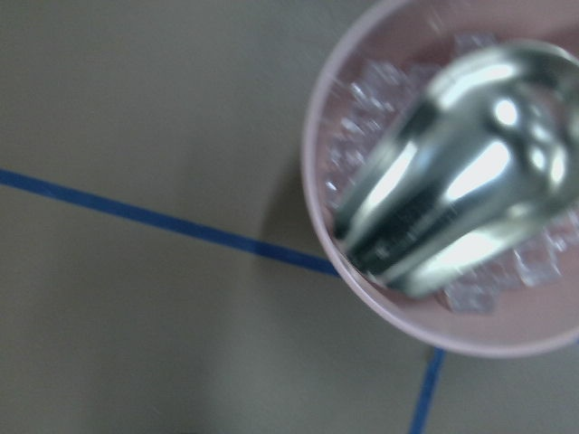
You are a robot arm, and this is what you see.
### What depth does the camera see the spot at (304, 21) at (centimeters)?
30.1 centimeters.

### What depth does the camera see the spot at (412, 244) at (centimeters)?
23.2 centimeters.

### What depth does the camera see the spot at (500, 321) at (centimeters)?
23.8 centimeters.

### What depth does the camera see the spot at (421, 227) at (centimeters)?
23.0 centimeters.

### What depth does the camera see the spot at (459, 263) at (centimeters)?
22.8 centimeters.

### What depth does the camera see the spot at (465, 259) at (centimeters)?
22.8 centimeters.

